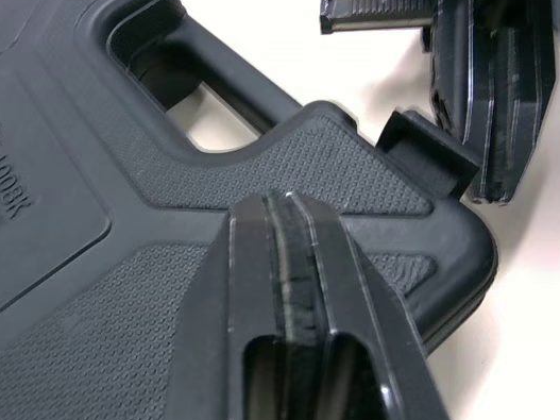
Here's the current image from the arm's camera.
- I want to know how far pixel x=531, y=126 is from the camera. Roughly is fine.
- around 13cm
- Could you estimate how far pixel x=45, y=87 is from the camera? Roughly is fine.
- around 18cm
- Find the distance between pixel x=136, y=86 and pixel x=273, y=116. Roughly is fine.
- around 6cm
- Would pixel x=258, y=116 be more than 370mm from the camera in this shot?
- no
